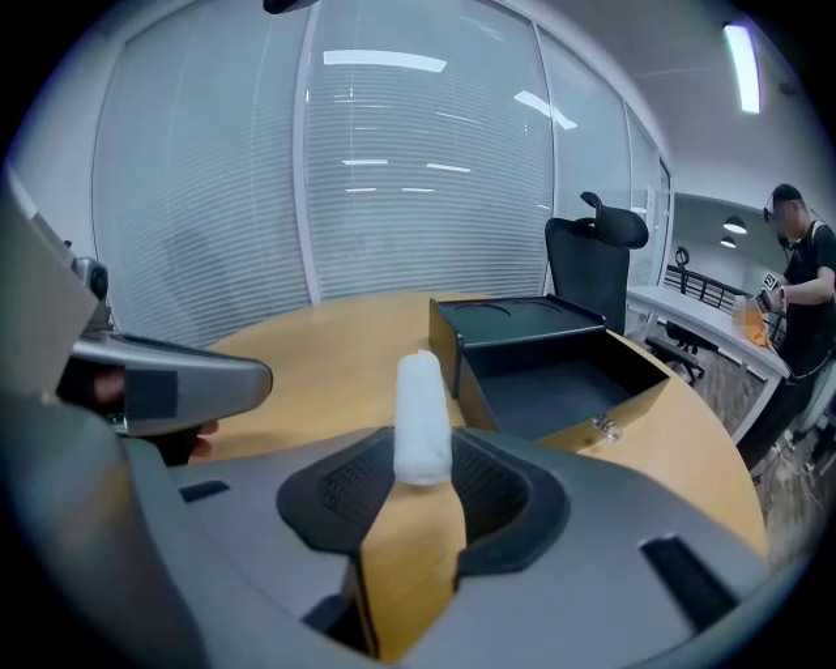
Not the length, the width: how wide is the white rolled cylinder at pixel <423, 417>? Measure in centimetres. About 3.3 cm
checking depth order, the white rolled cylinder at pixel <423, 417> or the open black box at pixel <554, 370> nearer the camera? The white rolled cylinder
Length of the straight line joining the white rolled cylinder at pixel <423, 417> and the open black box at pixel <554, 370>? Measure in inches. About 8.7 in
